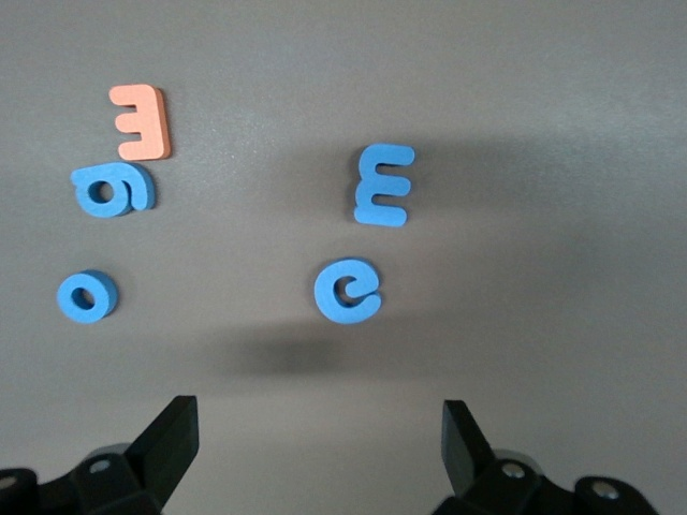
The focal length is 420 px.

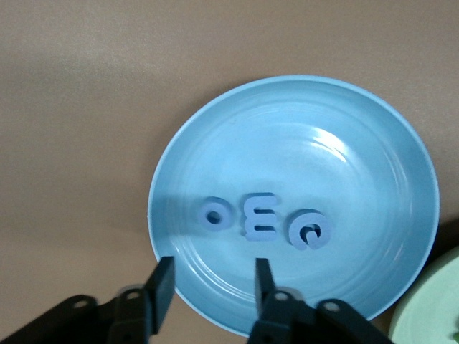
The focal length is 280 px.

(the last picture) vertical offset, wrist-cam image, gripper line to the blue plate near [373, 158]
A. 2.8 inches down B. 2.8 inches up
B. 2.8 inches up
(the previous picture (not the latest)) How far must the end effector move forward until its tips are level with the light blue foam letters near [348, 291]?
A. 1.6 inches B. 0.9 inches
A. 1.6 inches
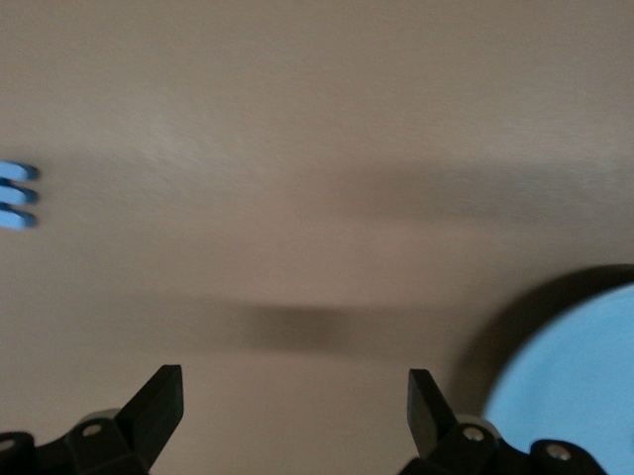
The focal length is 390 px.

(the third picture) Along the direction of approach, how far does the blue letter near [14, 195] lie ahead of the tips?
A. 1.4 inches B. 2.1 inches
B. 2.1 inches
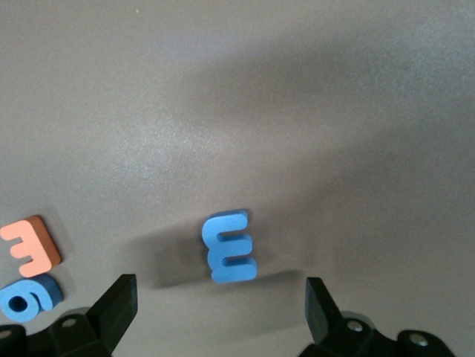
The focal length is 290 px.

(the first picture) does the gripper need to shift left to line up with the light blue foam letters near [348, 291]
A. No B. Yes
A. No
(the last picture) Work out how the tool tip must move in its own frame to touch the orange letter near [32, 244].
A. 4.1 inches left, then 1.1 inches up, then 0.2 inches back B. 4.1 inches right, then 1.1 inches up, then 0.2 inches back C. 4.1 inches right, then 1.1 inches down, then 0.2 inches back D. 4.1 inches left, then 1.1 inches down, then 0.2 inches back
A. 4.1 inches left, then 1.1 inches up, then 0.2 inches back
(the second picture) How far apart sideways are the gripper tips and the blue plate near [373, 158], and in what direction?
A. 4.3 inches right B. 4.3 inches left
A. 4.3 inches right
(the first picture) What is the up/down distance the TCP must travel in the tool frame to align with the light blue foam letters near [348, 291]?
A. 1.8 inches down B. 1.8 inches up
B. 1.8 inches up
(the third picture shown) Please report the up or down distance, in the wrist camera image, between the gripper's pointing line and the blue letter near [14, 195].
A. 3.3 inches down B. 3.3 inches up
B. 3.3 inches up
